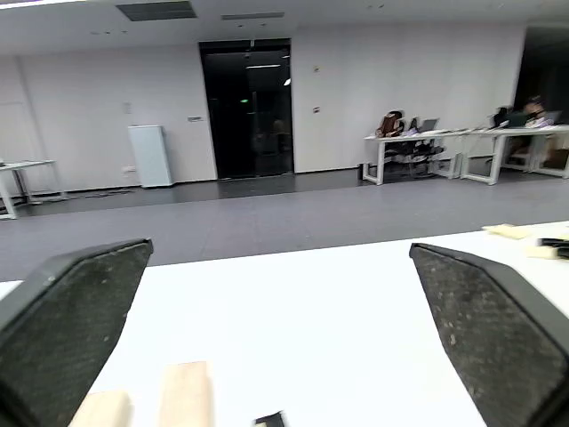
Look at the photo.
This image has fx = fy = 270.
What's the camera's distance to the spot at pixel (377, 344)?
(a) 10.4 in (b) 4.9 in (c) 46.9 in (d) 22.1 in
a

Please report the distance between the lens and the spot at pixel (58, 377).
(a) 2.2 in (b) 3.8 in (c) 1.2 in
a

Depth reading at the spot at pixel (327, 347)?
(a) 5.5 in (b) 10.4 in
b

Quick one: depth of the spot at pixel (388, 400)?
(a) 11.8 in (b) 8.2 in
b

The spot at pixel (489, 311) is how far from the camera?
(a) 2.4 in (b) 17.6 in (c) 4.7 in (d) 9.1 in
a

